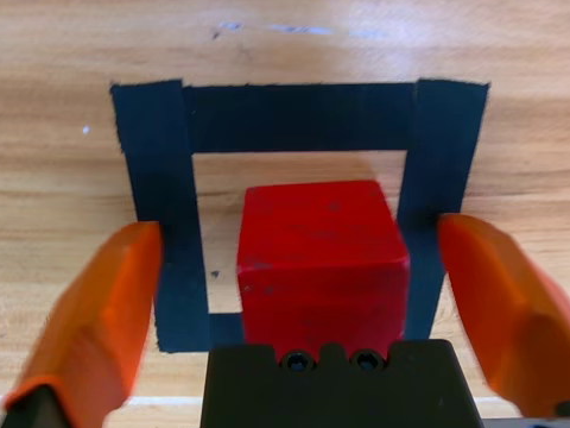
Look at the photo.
The estimated depth of the red cube at pixel 321,257 from the camera is 10.8 centimeters.
The surface at 390,79 has a depth from the camera of 12.5 centimeters.
Measured point to point, the surface at 44,55 and the red cube at pixel 321,257 are 8.9 centimeters apart.
The distance from the camera to the surface at 523,95 minus the distance to the surface at 330,376 comes out to 6.1 centimeters.
A straight line from the surface at 523,95 to the surface at 45,345 would be 13.1 centimeters long.
Seen from the camera, the surface at 45,345 lies at a depth of 8.8 centimeters.
The range from the camera to the surface at 144,21 is 11.7 centimeters.
The surface at 144,21 and the surface at 105,151 are 3.9 centimeters apart.
